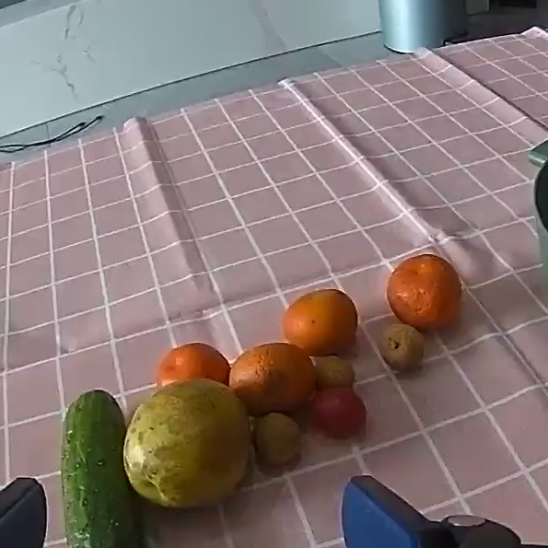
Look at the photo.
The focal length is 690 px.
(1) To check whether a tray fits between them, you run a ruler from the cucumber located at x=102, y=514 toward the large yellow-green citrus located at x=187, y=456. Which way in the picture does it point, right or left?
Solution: Right
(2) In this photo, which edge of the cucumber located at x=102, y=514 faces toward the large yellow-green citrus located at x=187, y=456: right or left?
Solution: Right
